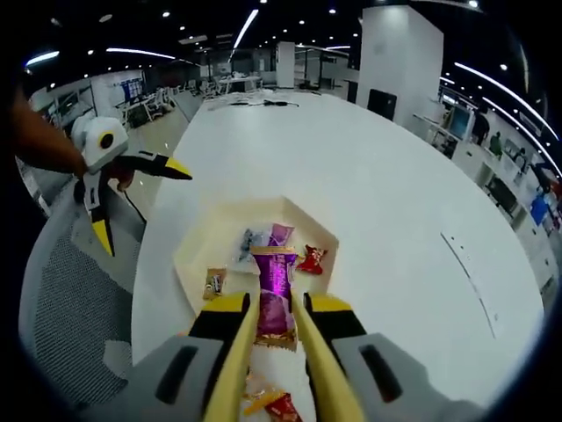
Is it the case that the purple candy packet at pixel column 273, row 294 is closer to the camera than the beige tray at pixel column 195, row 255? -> Yes
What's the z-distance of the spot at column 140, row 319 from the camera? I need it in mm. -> About 169mm
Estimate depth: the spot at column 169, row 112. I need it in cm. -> About 448.2cm
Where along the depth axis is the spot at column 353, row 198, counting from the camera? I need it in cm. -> About 35.3cm
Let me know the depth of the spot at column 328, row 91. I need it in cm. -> About 449.8cm
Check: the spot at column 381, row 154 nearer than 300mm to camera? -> No
